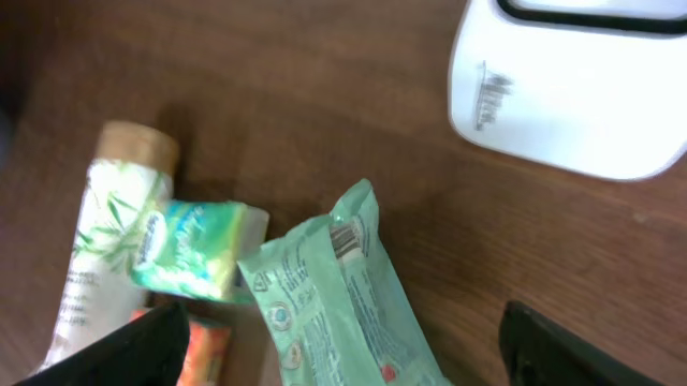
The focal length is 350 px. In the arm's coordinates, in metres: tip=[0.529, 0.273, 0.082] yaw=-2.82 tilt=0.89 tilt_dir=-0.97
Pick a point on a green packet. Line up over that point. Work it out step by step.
Green packet: pixel (320, 277)
Going straight down, the gripper lands at: (373, 326)
Offset right in the image ≈ -0.021 m
Offset up in the image ≈ 0.019 m
Image right, in the arm's axes = (cos(yaw), sin(yaw)) = (cos(-2.82), sin(-2.82)) = (-0.949, -0.316)
Image up, in the arm's axes = (-sin(yaw), cos(yaw)) = (0.316, -0.949)
Move = offset right * image right + offset up * image up = -0.021 * (-0.949, -0.316) + 0.019 * (0.316, -0.949) = (0.026, -0.011) m
Target = tip + move = (0.529, 0.273) + (0.026, -0.011) = (0.555, 0.262) m
Distance to move = sqrt(0.026^2 + (-0.011)^2) = 0.028 m
Lined up before the move (within 0.02 m)? 0.028 >= 0.02, so no
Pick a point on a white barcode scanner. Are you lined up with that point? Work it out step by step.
White barcode scanner: pixel (569, 68)
Going straight down, the gripper lands at: (373, 326)
Offset right in the image ≈ 0.080 m
Offset up in the image ≈ 0.087 m
Image right, in the arm's axes = (cos(yaw), sin(yaw)) = (cos(-2.82), sin(-2.82)) = (-0.949, -0.316)
Image up, in the arm's axes = (-sin(yaw), cos(yaw)) = (0.316, -0.949)
Move = offset right * image right + offset up * image up = 0.080 * (-0.949, -0.316) + 0.087 * (0.316, -0.949) = (-0.048, -0.108) m
Target = tip + move = (0.529, 0.273) + (-0.048, -0.108) = (0.481, 0.165) m
Distance to move = sqrt((-0.048)^2 + (-0.108)^2) = 0.118 m
Lined up (within 0.02 m)? 0.118 >= 0.02, so no
